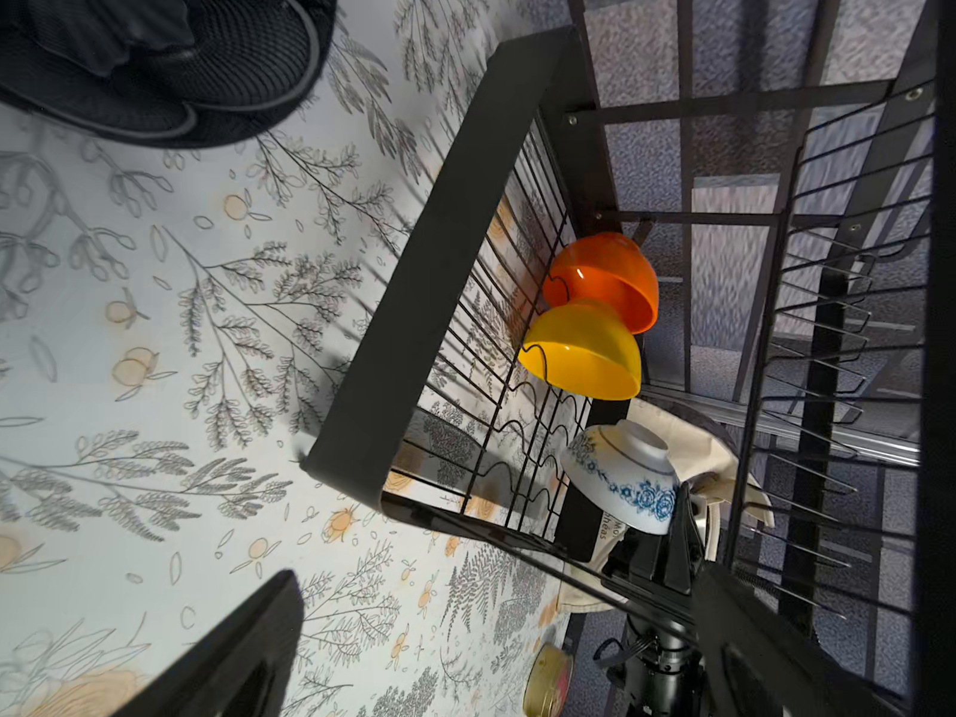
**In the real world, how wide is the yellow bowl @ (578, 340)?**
Approximately 9.2 centimeters.

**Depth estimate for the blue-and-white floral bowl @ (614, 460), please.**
Approximately 33.5 centimeters.

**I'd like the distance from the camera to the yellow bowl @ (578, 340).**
Approximately 31.4 centimeters.

